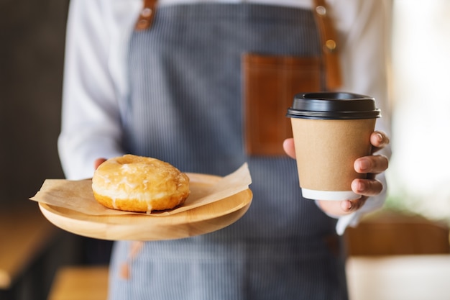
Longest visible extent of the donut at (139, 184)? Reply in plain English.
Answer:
10 centimeters end to end.
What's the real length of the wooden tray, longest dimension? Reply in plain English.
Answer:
close to 18 centimeters
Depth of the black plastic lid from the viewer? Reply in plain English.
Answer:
It's 81 centimeters away.
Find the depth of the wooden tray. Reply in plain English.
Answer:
78 centimeters, roughly.
